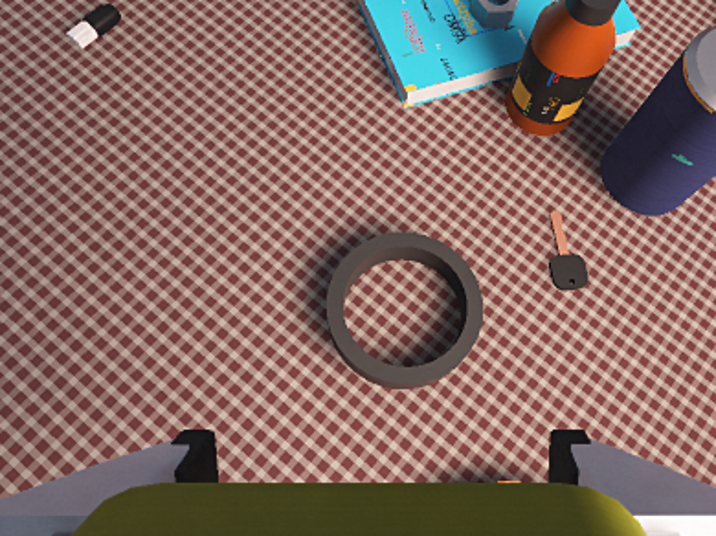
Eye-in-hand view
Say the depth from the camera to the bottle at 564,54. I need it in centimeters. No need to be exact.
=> It's roughly 35 centimeters from the lens.
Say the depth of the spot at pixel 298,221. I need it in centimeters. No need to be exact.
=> It's roughly 39 centimeters from the lens.
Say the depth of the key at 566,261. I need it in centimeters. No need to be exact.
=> It's roughly 38 centimeters from the lens.
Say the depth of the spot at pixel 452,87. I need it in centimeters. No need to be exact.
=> It's roughly 42 centimeters from the lens.
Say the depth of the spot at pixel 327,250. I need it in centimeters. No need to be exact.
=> It's roughly 39 centimeters from the lens.
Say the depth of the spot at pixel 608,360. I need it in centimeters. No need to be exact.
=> It's roughly 36 centimeters from the lens.
